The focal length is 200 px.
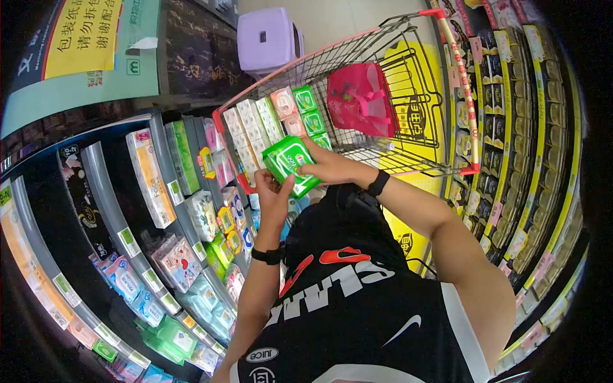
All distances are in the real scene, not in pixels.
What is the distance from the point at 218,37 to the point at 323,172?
2.825ft

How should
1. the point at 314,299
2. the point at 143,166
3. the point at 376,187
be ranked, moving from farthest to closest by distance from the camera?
the point at 143,166 → the point at 376,187 → the point at 314,299

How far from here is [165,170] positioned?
1.723 ft

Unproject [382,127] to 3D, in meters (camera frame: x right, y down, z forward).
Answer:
(0.324, -0.211, 0.670)

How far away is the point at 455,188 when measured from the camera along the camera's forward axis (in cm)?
102.0

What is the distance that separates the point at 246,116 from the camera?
66.9 cm

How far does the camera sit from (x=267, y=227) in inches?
15.50

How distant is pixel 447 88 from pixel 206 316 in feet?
6.05

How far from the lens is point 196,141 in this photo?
2.403ft

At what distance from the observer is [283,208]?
39.3 centimetres

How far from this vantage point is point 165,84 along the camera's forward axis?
43.1 centimetres

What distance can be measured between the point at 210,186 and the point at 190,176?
0.339 feet

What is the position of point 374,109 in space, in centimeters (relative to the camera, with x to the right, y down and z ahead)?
(29.9, -28.1, 66.8)

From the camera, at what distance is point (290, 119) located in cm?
82.3

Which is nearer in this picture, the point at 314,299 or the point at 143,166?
the point at 314,299

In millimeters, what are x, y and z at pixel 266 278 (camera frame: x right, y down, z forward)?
(-65, 210, 390)

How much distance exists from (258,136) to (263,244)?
0.43 metres

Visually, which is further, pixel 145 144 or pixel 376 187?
pixel 145 144

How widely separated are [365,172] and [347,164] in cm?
3.8

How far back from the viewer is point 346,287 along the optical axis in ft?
0.84

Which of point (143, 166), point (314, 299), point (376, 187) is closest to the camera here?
point (314, 299)

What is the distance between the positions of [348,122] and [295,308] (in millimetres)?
699
